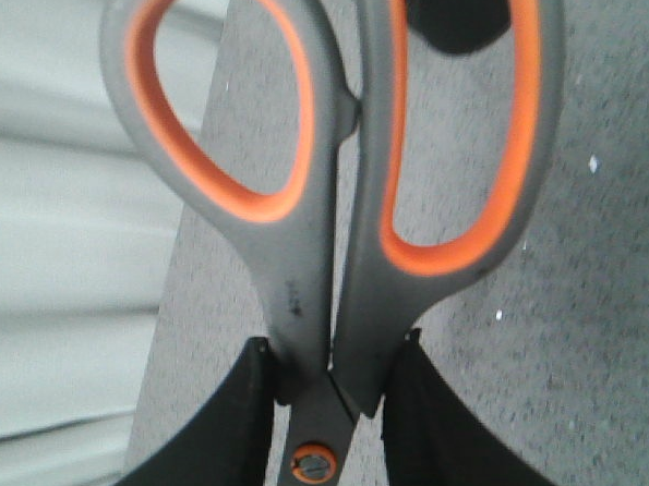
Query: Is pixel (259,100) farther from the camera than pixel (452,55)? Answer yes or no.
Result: Yes.
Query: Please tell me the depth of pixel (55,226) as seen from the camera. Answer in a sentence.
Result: The distance between the lens and pixel (55,226) is 47.3 cm.
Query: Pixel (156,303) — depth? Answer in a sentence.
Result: From the viewpoint of this photo, pixel (156,303) is 58.9 cm away.
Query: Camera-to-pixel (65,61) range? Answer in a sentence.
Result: Relative to the camera, pixel (65,61) sits at a depth of 43.6 cm.
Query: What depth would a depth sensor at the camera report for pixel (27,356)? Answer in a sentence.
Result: In camera coordinates, pixel (27,356) has a depth of 48.9 cm.
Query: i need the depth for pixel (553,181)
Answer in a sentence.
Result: From the viewpoint of this photo, pixel (553,181) is 32.9 cm away.
